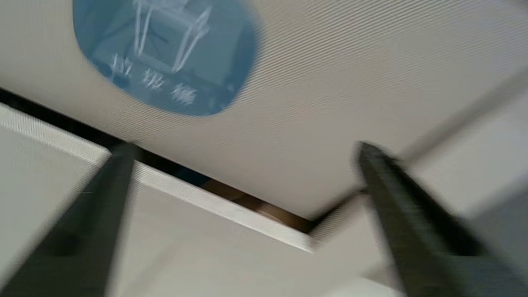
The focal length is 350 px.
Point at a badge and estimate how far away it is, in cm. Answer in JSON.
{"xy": [167, 38], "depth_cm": 17.5}
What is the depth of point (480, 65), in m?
0.16
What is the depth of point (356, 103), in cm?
18.6
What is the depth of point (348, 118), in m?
0.20
